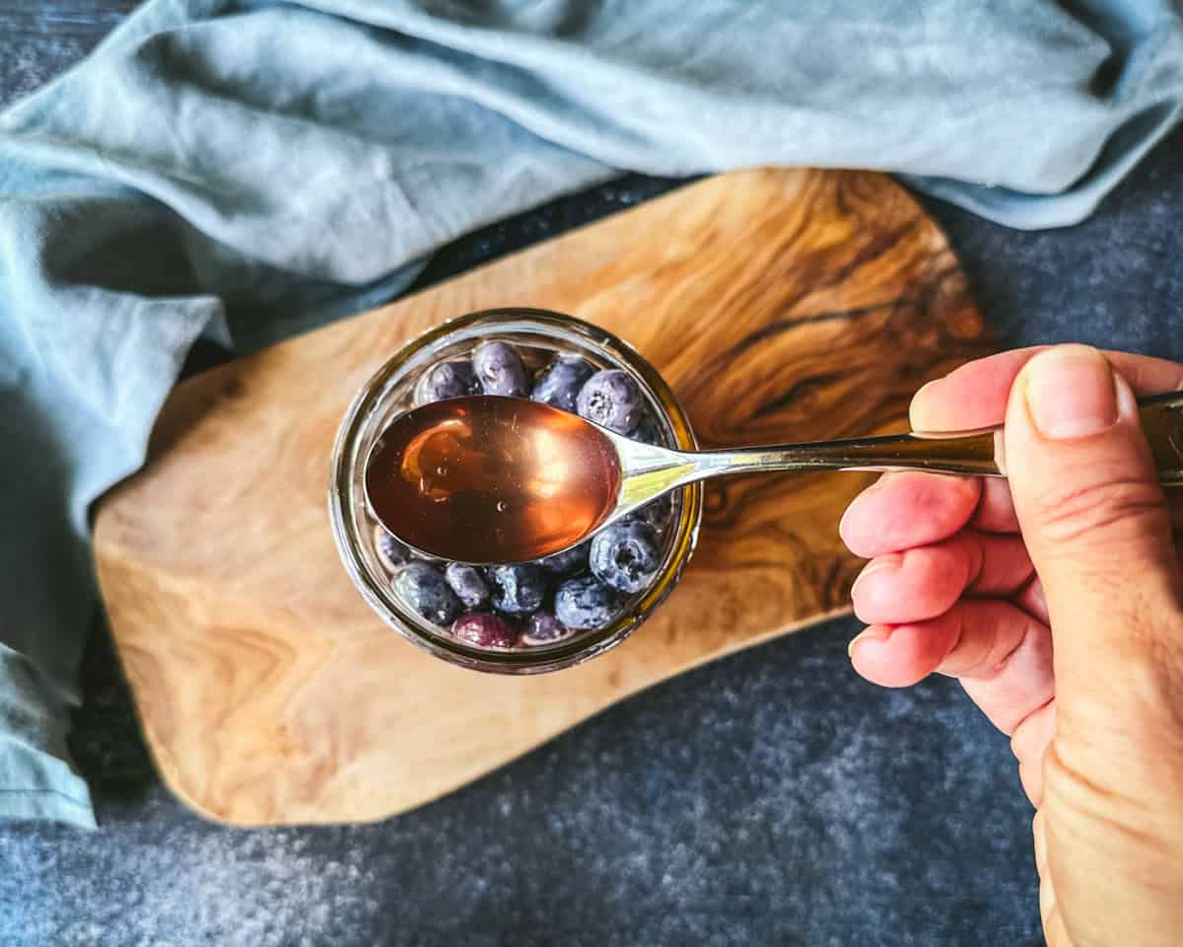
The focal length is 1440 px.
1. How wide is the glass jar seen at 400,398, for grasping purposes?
~8.0 cm
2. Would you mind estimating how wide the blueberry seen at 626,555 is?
~1.6 cm
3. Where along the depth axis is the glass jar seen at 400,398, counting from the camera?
~32.9 cm
